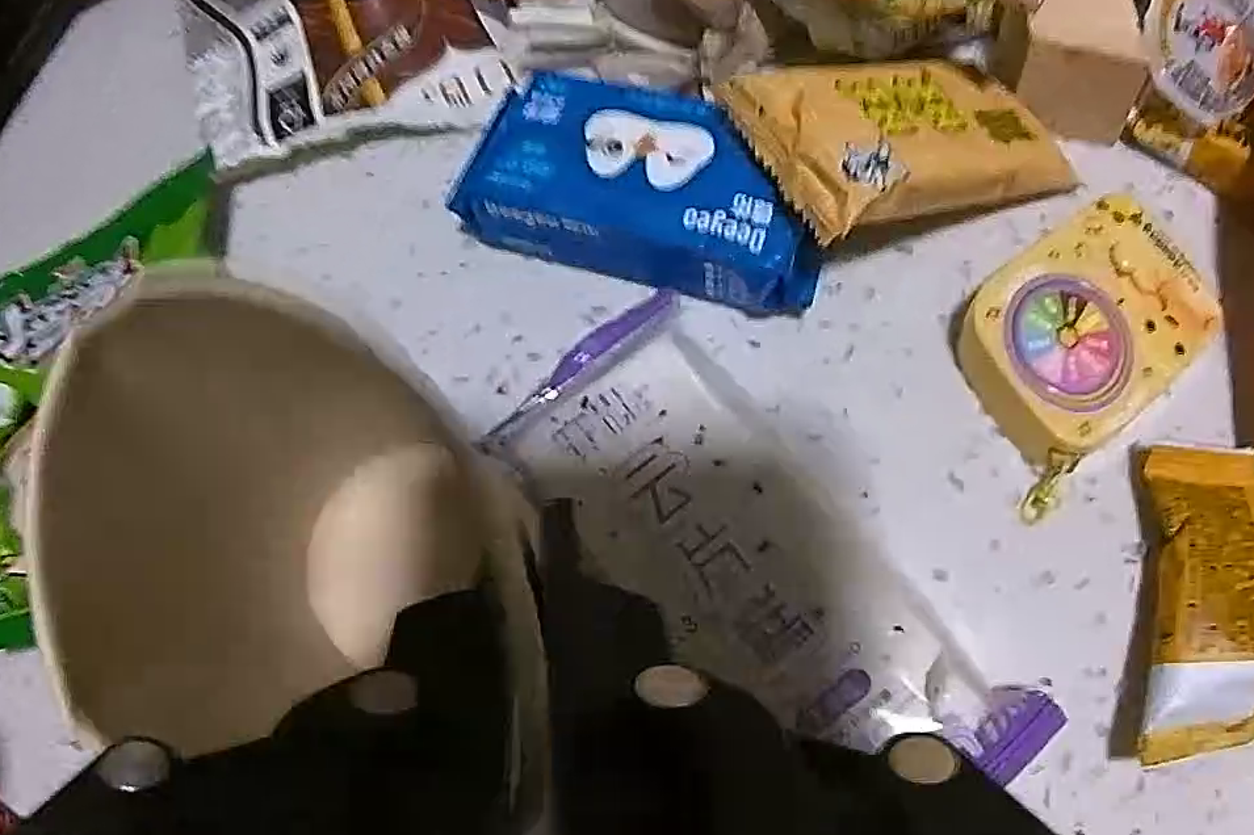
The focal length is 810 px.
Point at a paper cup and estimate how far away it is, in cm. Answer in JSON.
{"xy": [248, 478], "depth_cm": 13.7}
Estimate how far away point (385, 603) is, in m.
0.15
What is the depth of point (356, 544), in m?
0.15
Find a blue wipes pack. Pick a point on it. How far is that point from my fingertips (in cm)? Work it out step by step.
Where the fingertips would meet: pixel (537, 553), depth ~ 12.9 cm
Blue wipes pack: pixel (642, 189), depth ~ 17.4 cm
Forward = object depth - fingertip depth = 17.4 - 12.9 = 4.5 cm
Right of the fingertips ~ 2.4 cm
Down from the fingertips ~ -6.8 cm
Distance = sqrt(forward**2 + right**2 + down**2) = sqrt(4.5**2 + 2.4**2 + (-6.8)**2) = 8.5 cm
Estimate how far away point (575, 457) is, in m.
0.17
